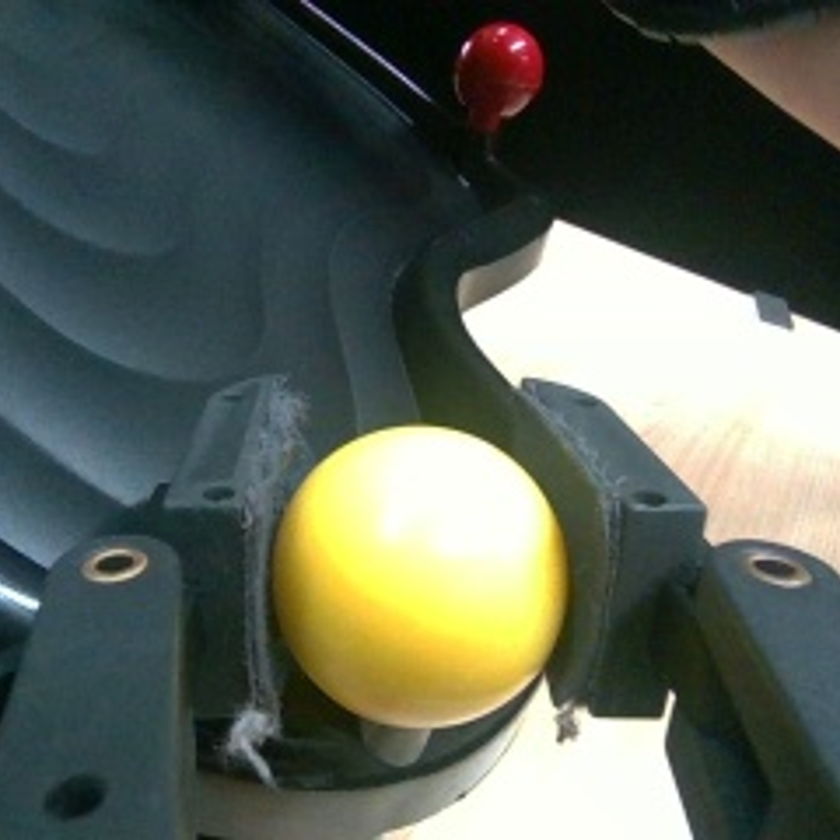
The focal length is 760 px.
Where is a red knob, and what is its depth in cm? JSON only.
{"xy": [498, 64], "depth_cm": 28.3}
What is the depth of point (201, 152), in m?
0.194
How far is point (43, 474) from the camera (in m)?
0.111
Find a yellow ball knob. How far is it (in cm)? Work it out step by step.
Pixel: (418, 572)
Opposite edges: (421, 425), (421, 726)
Size in pixels = 726 − 425 = 301 px
Real size ≈ 3.3 cm
Depth = focal length × real size / size in pixels = 760 × 3.3 / 301 = 8.3 cm
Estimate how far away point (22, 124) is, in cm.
16.0
